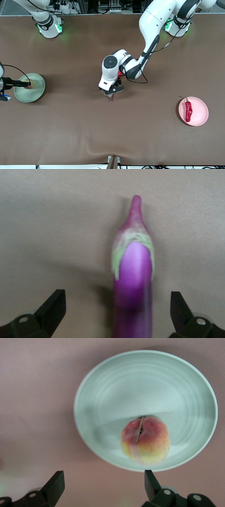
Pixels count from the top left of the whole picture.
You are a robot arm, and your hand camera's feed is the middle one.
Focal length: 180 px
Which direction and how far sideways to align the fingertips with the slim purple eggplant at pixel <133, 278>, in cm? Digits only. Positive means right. 1.3
